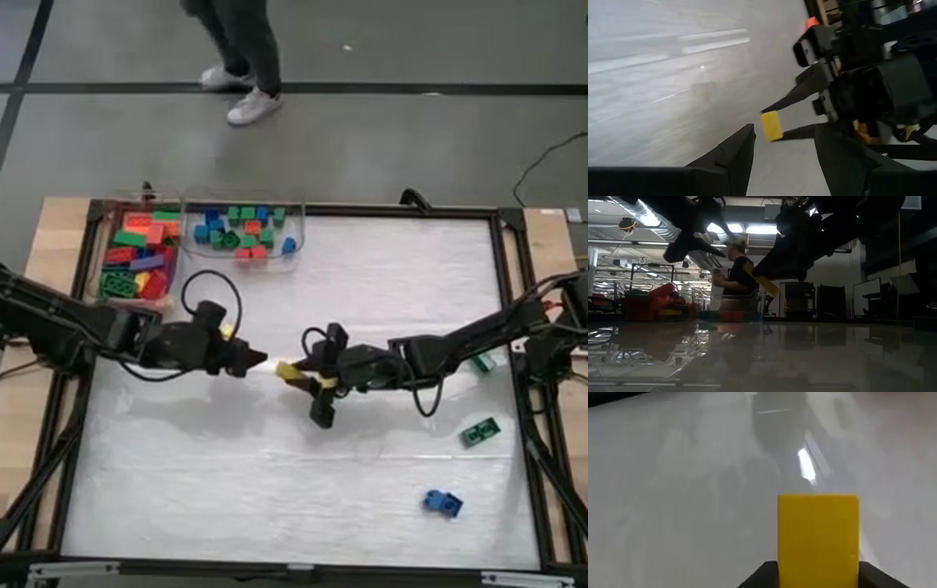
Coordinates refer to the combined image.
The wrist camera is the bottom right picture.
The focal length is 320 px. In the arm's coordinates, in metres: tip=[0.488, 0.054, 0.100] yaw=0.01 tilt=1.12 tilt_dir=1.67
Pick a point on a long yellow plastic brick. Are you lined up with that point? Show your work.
Long yellow plastic brick: at (819, 572)
Going straight down, the gripper lands at: (814, 576)
Gap right in the image ≈ 0.002 m
Gap up in the image ≈ -0.006 m
Image right, in the arm's axes = (cos(yaw), sin(yaw)) = (cos(0.01), sin(0.01)) = (1.000, 0.010)
Image up, in the arm's axes = (-sin(yaw), cos(yaw)) = (-0.010, 1.000)
Move = gap right × image right + gap up × image up = 0.002 × (1.000, 0.010) + (-0.006) × (-0.010, 1.000) = (0.002, -0.006) m
Target = tip + move = (0.488, 0.054) + (0.002, -0.006) = (0.490, 0.048) m
Distance to move = √(0.002² + (-0.006)²) = 0.006 m
Lined up (within 0.02 m)? 0.006 < 0.02, so yes
